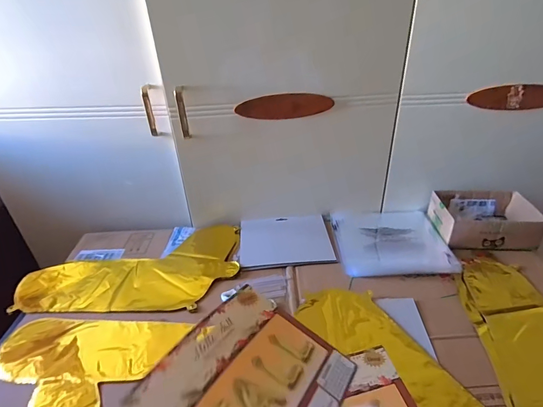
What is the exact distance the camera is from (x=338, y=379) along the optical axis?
0.36 m

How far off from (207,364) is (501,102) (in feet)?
2.39

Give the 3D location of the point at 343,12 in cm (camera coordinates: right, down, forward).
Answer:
(14.1, -37.2, 65.7)

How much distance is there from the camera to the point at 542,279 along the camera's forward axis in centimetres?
65.6

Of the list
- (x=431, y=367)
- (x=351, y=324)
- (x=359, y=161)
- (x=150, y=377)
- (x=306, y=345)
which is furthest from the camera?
(x=359, y=161)

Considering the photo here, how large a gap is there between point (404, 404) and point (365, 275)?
0.25 meters

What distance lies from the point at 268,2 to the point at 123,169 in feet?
2.07

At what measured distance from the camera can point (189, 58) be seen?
0.69 metres

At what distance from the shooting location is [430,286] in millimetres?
630

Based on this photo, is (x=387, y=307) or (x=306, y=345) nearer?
(x=306, y=345)

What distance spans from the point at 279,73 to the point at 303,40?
0.08 m

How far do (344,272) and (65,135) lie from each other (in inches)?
31.93

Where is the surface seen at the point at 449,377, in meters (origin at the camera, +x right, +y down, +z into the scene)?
(0.253, 0.248, 0.480)

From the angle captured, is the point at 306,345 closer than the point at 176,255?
Yes

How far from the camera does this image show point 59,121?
0.89m

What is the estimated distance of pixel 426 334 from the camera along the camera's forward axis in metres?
0.54

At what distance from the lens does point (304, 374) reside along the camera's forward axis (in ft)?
1.16

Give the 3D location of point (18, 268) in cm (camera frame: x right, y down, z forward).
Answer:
(-75.8, 19.5, 100.9)

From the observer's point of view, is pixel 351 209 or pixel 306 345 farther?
pixel 351 209

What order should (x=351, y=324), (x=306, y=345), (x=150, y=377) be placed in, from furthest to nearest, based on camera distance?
(x=351, y=324), (x=306, y=345), (x=150, y=377)

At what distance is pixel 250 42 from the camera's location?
0.71 metres

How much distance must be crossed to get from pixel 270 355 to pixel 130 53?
0.90 metres

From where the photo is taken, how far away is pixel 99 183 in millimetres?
997
